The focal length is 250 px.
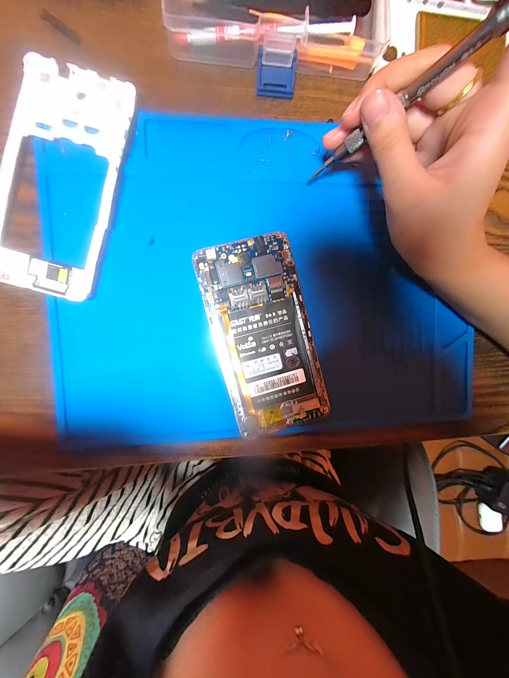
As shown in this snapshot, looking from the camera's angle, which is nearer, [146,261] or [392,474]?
[146,261]

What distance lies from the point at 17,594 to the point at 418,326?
1.935 feet

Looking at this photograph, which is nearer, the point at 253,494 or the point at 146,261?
the point at 146,261

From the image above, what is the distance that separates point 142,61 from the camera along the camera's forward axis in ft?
0.56

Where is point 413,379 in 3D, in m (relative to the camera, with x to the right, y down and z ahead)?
(0.130, 0.033, 0.208)

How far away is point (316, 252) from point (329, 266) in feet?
0.05

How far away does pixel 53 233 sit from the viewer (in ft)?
0.55

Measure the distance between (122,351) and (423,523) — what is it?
1.676ft

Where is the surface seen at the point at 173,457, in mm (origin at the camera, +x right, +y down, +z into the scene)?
(-61, 89, 191)

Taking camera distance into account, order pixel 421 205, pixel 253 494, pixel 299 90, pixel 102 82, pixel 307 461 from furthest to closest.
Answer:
pixel 307 461
pixel 253 494
pixel 299 90
pixel 102 82
pixel 421 205

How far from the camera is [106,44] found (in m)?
0.17

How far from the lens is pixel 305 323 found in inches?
7.42

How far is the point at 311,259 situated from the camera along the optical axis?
0.650 ft

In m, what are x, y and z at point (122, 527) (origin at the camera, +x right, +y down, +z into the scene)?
(-0.186, 0.266, 0.360)

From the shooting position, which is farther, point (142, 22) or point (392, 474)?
point (392, 474)

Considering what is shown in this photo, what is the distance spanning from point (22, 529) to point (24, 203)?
1.019 feet

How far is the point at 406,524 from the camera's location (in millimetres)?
403

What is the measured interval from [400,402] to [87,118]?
302 millimetres

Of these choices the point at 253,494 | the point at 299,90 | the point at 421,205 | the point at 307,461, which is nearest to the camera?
the point at 421,205

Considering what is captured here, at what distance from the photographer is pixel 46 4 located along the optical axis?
16.2cm

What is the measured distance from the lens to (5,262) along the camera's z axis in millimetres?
166

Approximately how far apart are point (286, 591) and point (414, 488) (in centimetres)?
36.0

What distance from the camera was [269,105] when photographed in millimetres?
183
